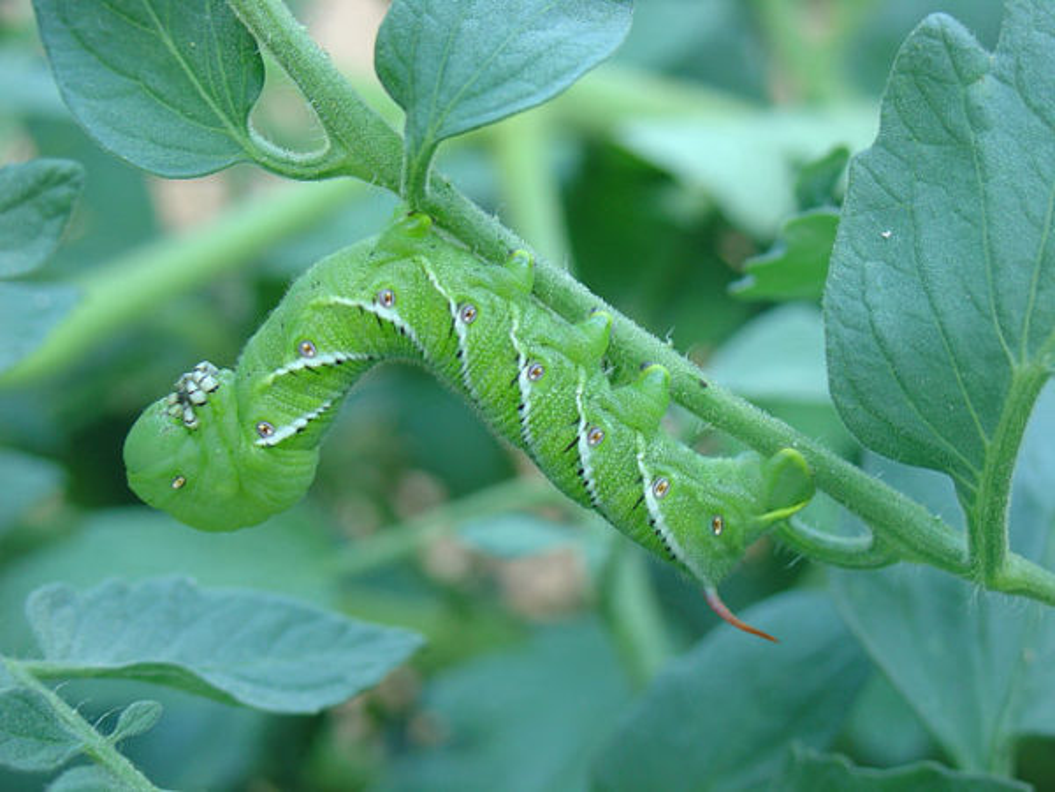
Q1. Please report the distance between the lens and the green tomato leaf at [213, 641].
A1. 7.2 inches

Q2. From this vantage point, how far off is point [1003, 136]?
A2. 6.1 inches

Q3. Of point [920, 680] and point [989, 416], which lies nearer to the camera?
A3. point [989, 416]

Q4. Tell me how far into the scene point [994, 557] sits, measured from the camera.
A4. 6.5 inches

Q5. How far is the green tomato leaf at [213, 641] away from point [989, 416]?
A5. 3.0 inches

Q6. How far is point [920, 680] away from point [994, 557]?
A6. 1.5 inches

